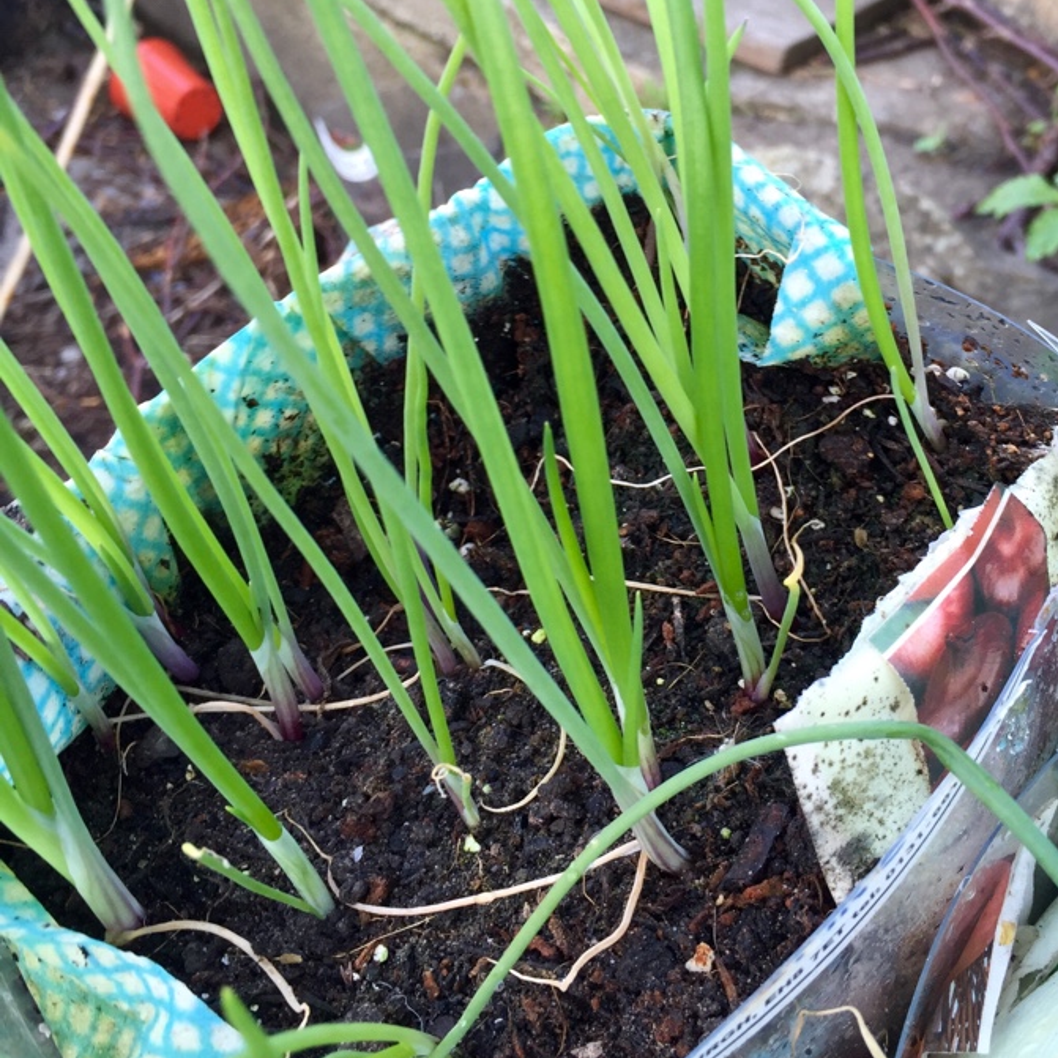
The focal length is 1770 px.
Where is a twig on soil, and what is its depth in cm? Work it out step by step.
Location: (488, 894)
Opposite edges: (355, 910), (639, 850)
Span in pixels = sqrt((639 - 355)**2 + (910 - 850)**2) = 290 px
Physical span ~ 6.7 cm
Depth = focal length * physical span / span in pixels = 1770 * 6.7 / 290 = 40.9 cm
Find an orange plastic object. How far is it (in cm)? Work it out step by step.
Location: (174, 90)
Opposite edges: (136, 49), (215, 126)
Span in pixels = sqrt((215 - 136)**2 + (126 - 49)**2) = 110 px
Physical span ~ 5.7 cm
Depth = focal length * physical span / span in pixels = 1770 * 5.7 / 110 = 91.7 cm
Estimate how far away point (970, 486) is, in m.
0.45
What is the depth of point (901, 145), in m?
0.89
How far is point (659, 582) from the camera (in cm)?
45.3
